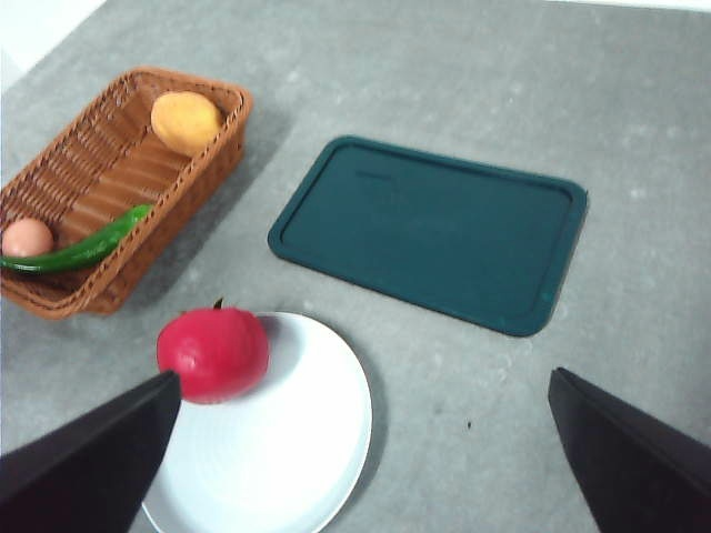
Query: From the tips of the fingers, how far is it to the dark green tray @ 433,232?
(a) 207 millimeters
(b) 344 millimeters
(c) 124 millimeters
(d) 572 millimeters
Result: (b)
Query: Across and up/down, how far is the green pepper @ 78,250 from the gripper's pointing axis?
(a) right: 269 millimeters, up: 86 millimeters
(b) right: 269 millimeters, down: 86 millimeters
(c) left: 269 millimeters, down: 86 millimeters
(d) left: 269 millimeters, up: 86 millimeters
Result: (c)
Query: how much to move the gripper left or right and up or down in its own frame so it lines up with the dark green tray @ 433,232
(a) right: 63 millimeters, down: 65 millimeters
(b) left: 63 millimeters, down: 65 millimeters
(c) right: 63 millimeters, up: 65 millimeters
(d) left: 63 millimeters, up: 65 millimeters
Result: (a)
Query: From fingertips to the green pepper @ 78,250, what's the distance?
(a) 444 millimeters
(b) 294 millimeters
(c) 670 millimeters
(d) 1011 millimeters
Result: (a)
